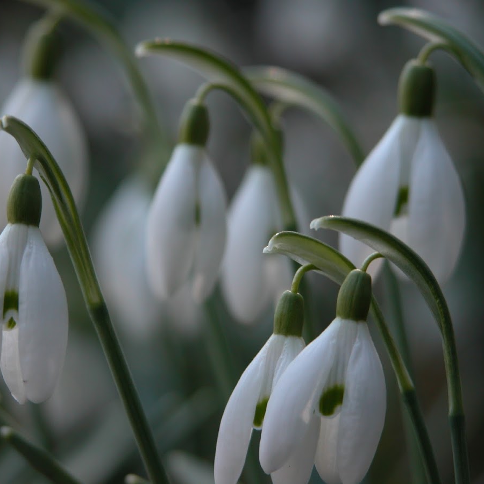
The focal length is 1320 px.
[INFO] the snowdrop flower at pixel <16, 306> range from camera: 15.3 centimeters.
